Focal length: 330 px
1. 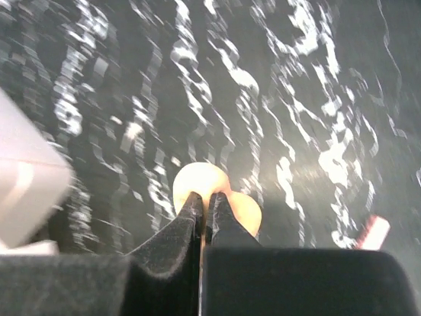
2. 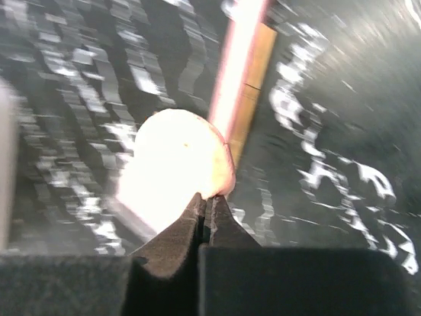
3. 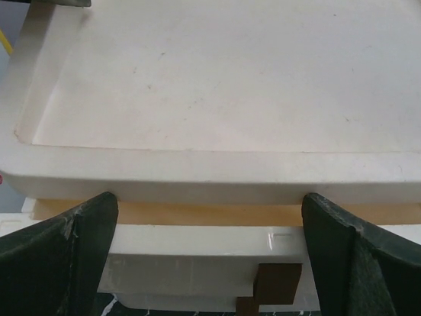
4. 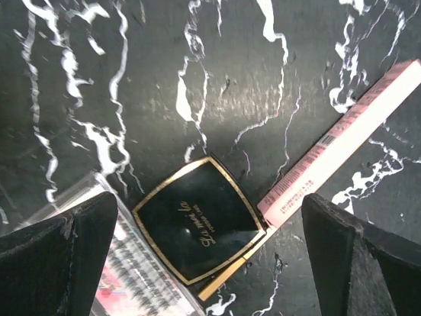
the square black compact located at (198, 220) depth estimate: 0.20m
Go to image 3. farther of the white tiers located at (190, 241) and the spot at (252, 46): the spot at (252, 46)
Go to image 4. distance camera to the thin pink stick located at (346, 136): 0.19m
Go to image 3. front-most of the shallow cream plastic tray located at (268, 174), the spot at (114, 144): the shallow cream plastic tray located at (268, 174)
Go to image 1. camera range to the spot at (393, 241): 0.33m
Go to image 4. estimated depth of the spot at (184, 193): 0.20m
